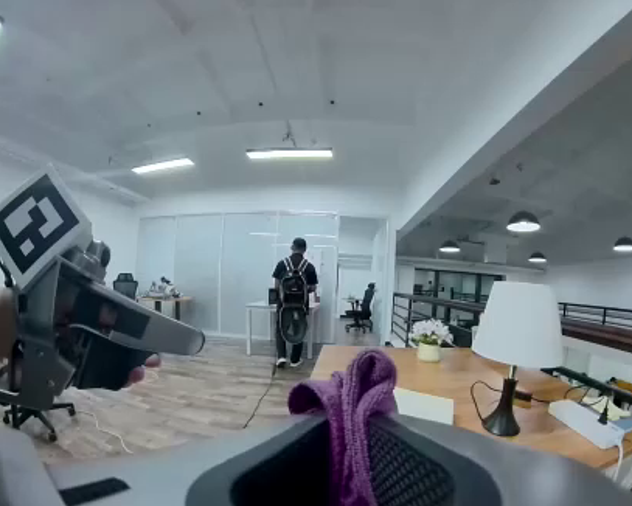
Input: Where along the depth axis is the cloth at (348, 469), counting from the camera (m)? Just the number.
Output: 0.07
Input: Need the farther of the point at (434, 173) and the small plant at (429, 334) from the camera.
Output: point at (434, 173)
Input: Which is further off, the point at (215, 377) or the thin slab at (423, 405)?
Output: point at (215, 377)
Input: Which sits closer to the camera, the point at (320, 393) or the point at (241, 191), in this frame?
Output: point at (320, 393)
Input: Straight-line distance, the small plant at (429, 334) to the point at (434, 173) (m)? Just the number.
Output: 2.10
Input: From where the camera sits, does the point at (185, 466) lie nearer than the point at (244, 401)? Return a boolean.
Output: true
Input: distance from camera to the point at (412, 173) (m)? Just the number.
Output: 3.19
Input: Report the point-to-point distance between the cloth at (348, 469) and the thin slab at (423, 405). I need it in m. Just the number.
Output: 0.49
